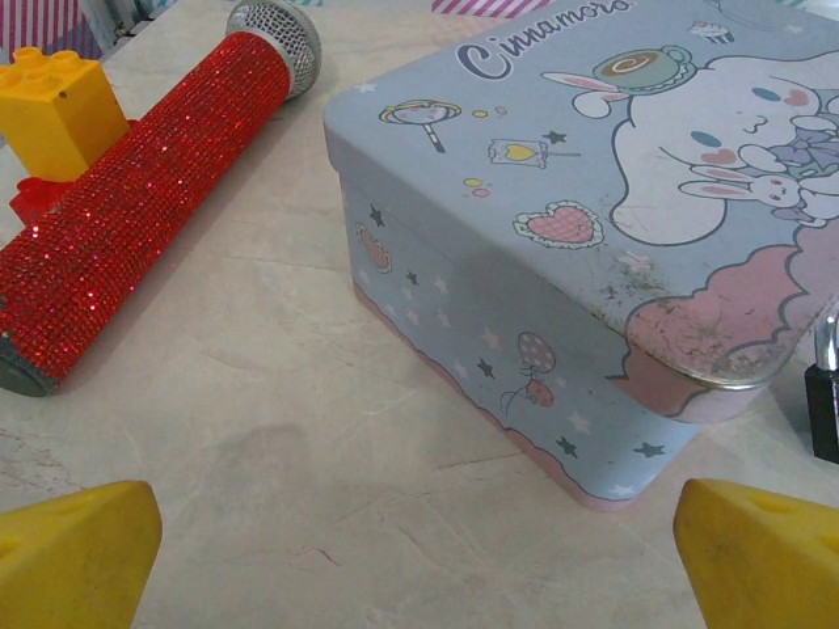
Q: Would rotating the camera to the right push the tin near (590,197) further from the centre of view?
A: no
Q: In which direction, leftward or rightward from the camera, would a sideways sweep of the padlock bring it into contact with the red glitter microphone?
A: leftward
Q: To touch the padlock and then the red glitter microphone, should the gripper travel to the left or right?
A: left
